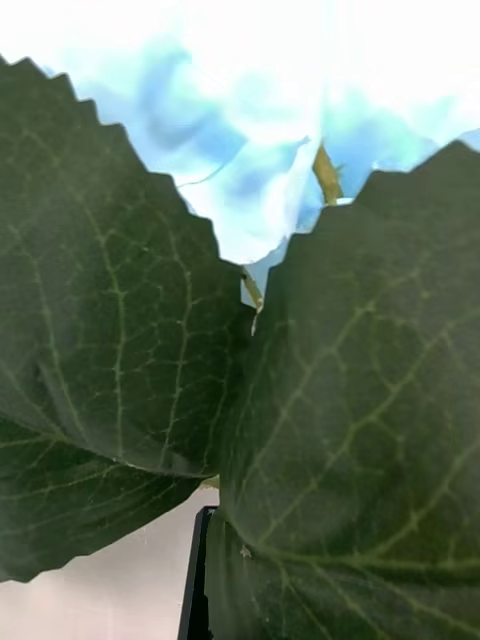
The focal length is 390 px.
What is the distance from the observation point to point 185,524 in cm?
12.2

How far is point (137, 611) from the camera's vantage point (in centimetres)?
11.9

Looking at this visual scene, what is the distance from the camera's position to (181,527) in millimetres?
122

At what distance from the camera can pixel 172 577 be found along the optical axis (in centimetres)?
12.0

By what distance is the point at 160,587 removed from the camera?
4.71 inches

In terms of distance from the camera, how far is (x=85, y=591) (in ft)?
0.394

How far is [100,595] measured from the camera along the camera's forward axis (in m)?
0.120
